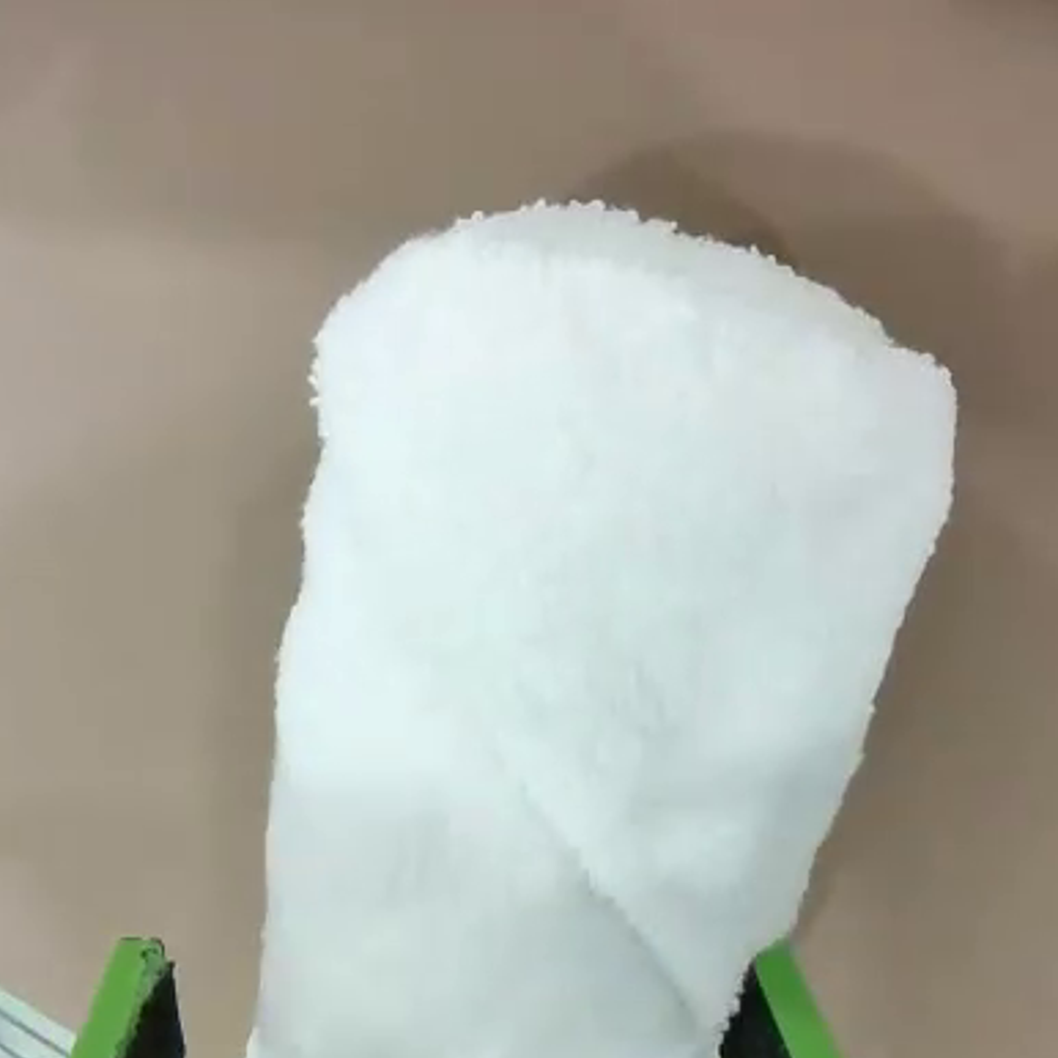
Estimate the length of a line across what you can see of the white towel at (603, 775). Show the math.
Actual size ≈ 7.3 cm
Opposite edges: (280, 739), (838, 802)
Size in pixels = √((838 - 280)² + (802 - 739)²) = 562 px
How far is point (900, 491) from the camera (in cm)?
10.4
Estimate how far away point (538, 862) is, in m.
0.115
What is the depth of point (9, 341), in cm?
21.1
